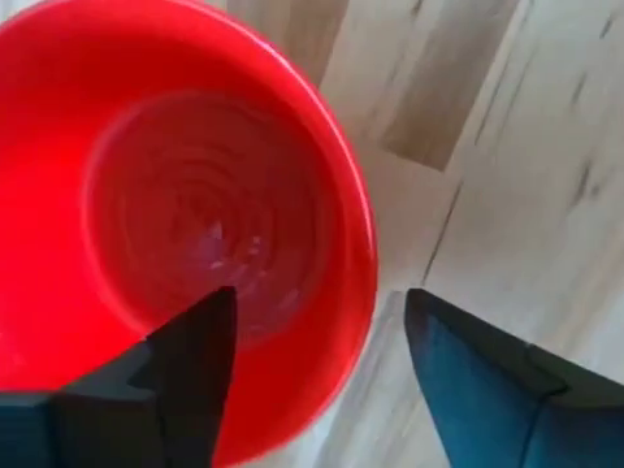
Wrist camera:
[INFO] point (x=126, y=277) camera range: 14.3 centimeters
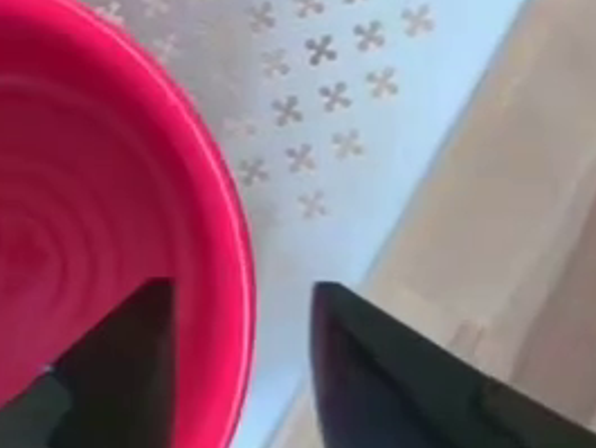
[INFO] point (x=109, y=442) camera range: 5.9 centimeters
